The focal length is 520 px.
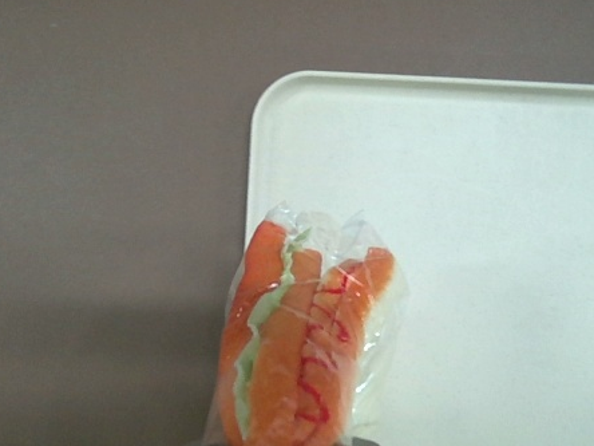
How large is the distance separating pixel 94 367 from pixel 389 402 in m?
0.189

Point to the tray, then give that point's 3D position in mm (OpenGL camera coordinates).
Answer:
(570,256), at (166, -20, -302)

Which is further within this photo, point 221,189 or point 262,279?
point 221,189

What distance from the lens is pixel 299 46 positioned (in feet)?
1.068

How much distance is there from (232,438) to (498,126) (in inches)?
10.38

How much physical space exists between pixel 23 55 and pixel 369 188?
0.773 ft

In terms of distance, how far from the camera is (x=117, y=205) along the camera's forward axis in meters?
0.336

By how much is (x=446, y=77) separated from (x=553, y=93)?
0.211 ft

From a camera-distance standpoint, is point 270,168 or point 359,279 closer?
point 359,279

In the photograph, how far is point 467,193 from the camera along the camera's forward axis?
31.0cm

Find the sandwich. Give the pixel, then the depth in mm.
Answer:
(303,358), 124 mm

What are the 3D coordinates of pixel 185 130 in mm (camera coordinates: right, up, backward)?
(-69, 57, -333)

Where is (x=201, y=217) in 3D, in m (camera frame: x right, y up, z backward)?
(-0.059, 0.003, -0.330)

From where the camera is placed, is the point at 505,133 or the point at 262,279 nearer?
the point at 262,279

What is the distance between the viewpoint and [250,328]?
13.7cm

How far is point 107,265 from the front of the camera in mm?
336

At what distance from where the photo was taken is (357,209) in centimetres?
31.6

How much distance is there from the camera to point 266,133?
1.056 ft

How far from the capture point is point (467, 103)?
31.2 cm
